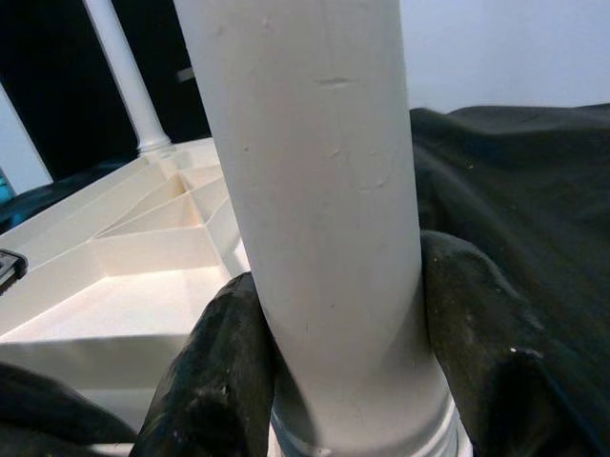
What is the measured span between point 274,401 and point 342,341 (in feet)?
0.08

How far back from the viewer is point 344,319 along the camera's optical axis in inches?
2.75

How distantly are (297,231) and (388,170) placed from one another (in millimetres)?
18

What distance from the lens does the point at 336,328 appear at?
7.0 centimetres

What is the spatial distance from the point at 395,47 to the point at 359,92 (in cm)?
1.1

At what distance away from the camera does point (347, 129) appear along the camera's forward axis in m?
0.06

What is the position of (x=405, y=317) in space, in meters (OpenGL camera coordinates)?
(0.019, -0.018, -0.074)

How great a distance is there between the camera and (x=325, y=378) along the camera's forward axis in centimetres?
7.5

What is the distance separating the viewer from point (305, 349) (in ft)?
0.24

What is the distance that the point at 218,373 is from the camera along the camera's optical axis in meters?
0.06

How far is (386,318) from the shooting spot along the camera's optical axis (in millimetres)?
71

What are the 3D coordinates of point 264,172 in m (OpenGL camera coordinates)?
(-0.007, 0.008, -0.063)

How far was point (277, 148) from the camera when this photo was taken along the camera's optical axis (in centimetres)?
6.1

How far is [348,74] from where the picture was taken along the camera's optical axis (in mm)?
59

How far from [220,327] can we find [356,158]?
0.124 ft

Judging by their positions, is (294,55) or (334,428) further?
(334,428)

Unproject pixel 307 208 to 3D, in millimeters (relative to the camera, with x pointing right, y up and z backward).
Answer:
(0, 2, -63)

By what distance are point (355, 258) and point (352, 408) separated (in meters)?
0.03

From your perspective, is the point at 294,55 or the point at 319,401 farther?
the point at 319,401
